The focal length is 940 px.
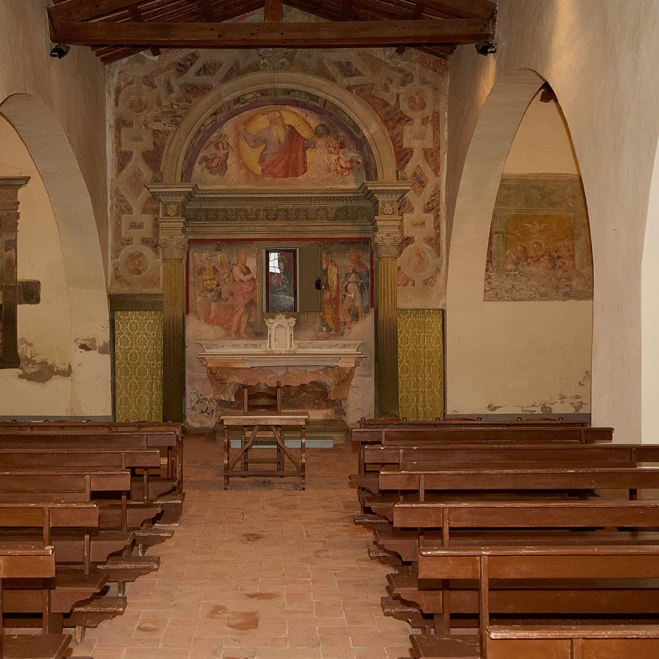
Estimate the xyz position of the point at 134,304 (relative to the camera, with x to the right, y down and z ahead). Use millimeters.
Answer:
(-3110, -406, 14830)

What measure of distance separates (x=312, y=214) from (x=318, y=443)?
383 centimetres

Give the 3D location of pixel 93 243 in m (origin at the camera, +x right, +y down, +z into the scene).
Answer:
(-3.55, -1.30, 13.93)

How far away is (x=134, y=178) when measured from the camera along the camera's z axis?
14740mm

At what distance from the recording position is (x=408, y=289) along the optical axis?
14946 mm

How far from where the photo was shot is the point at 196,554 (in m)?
7.14

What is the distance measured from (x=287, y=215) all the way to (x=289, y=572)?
9.11 m

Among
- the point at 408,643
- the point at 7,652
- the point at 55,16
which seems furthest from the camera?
the point at 55,16

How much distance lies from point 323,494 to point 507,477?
4.48 meters

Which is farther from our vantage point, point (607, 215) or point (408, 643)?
point (607, 215)

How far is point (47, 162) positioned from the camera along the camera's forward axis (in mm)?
12249

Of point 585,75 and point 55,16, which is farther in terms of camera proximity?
point 55,16

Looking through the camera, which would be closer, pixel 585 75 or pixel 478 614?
pixel 478 614

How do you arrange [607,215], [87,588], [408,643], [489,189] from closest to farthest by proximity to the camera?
1. [87,588]
2. [408,643]
3. [607,215]
4. [489,189]

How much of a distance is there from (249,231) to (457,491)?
8.77m

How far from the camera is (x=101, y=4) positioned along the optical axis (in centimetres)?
1093

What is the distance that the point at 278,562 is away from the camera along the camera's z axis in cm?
689

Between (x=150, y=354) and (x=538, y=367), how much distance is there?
20.1 feet

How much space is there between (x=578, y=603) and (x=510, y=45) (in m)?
7.70

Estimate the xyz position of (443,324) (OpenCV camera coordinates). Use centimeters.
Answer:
(179, -9, 1490)

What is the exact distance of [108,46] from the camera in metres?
13.3

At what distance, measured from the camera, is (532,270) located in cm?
1503

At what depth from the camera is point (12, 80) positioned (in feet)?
30.6
